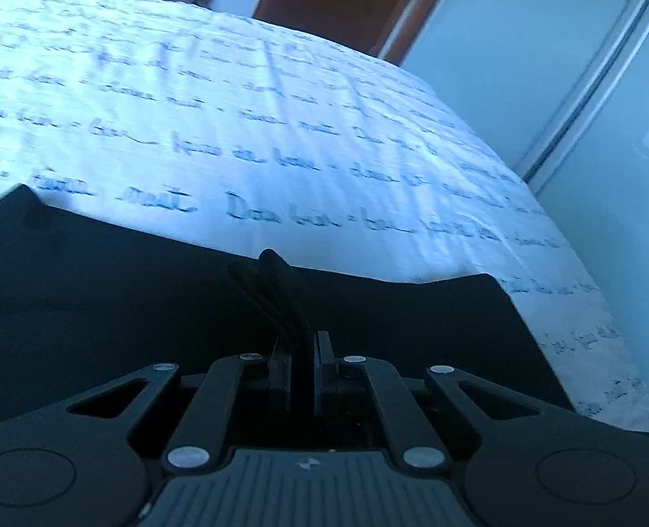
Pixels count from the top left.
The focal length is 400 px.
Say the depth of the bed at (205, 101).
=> The depth is 330 mm.
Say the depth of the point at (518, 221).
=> The depth is 444 mm.
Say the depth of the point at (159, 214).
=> The depth is 216 mm.
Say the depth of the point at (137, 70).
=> The depth is 320 mm.
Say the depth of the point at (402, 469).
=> The depth is 59 mm.
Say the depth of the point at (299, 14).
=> The depth is 2234 mm.
